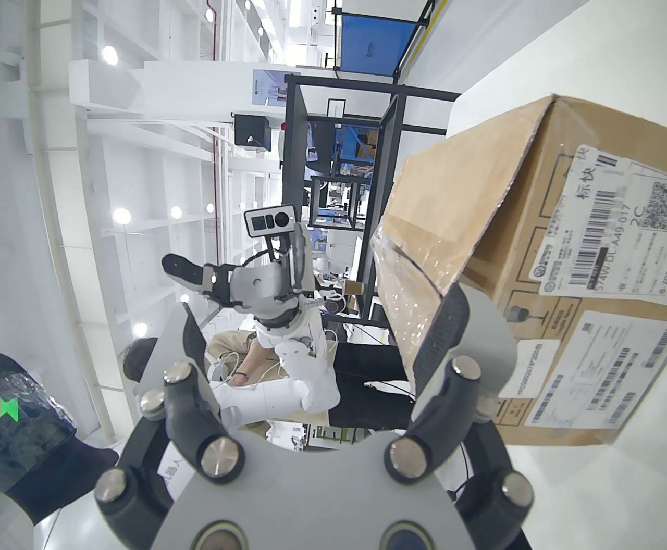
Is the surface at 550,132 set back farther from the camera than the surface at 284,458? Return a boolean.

True

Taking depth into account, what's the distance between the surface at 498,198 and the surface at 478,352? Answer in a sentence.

The distance from the surface at 498,198 to the surface at 478,352 is 11.3 cm.

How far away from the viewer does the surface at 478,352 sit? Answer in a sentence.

From where the picture was taken, the surface at 478,352 is about 7.8 cm away.

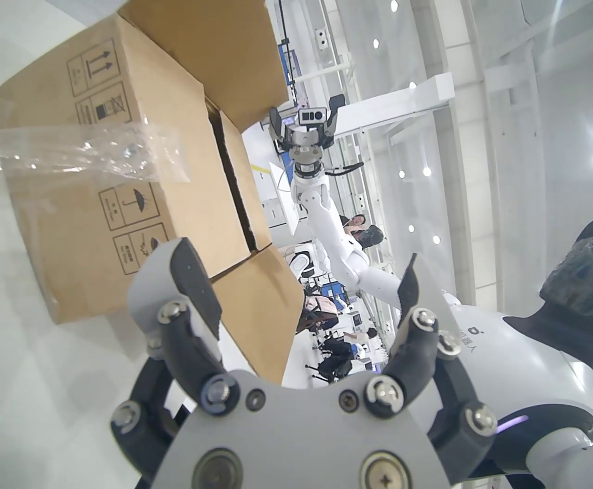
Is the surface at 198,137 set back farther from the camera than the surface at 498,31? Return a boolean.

False

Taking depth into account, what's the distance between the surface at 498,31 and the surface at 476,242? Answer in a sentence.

The distance from the surface at 498,31 to the surface at 476,242 is 509.5 cm.

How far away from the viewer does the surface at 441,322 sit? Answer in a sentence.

From where the picture was taken, the surface at 441,322 is about 8.3 cm away.

